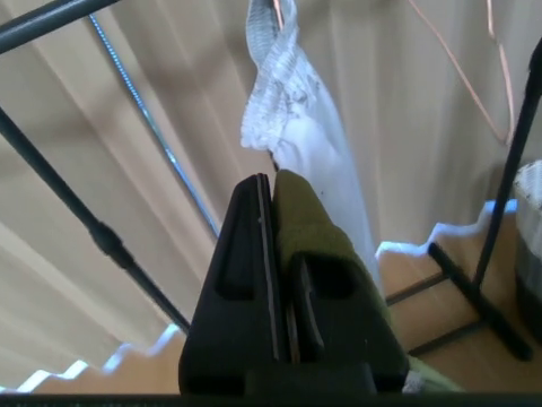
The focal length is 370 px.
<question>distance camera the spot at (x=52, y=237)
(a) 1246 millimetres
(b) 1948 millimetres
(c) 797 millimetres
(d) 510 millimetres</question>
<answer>c</answer>
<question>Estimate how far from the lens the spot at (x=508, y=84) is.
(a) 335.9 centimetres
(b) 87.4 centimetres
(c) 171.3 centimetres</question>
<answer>b</answer>
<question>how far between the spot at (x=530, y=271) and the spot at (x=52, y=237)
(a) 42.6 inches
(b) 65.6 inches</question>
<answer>a</answer>
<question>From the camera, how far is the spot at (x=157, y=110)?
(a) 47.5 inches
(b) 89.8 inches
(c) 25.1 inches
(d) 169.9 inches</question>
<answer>c</answer>
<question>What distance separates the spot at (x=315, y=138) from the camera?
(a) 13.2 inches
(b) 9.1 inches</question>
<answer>a</answer>
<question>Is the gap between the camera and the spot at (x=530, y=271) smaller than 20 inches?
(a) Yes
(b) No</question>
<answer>b</answer>
